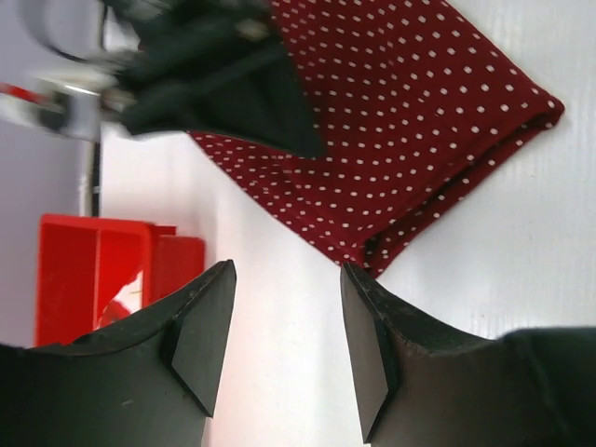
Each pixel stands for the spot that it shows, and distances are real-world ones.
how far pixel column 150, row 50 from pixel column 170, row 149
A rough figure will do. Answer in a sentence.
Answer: They're about 0.27 m apart.
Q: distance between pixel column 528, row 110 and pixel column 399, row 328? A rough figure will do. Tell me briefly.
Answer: Straight line: 0.20 m.
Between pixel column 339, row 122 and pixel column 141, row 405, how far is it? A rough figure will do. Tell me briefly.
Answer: Straight line: 0.26 m.
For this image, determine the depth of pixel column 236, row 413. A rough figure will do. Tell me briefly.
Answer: About 0.37 m.
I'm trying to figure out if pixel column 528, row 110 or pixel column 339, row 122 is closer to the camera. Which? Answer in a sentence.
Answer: Pixel column 528, row 110 is the nearer one.
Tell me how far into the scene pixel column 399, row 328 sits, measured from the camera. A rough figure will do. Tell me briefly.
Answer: Somewhere near 0.08 m.
